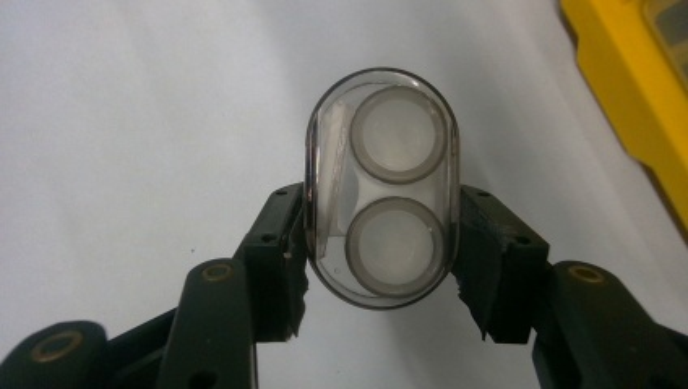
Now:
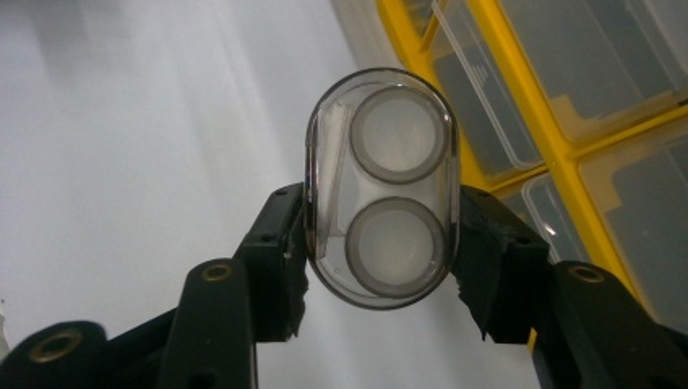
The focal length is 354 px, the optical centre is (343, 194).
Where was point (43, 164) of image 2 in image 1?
out of view
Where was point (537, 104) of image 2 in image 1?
out of view
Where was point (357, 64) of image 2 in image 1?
out of view
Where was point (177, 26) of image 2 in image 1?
out of view
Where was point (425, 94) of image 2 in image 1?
moved
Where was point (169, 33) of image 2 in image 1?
out of view
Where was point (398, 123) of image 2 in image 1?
moved
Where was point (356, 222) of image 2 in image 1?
moved
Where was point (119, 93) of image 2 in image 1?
out of view
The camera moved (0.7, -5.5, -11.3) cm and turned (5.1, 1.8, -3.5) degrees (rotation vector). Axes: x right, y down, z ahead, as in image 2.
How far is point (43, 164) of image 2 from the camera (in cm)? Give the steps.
Match in image 1: out of view, so can't triangulate
Depth by eye ≈ 28.2 cm
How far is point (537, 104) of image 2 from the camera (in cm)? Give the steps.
Match in image 1: out of view, so can't triangulate
Depth by eye ≈ 17.2 cm
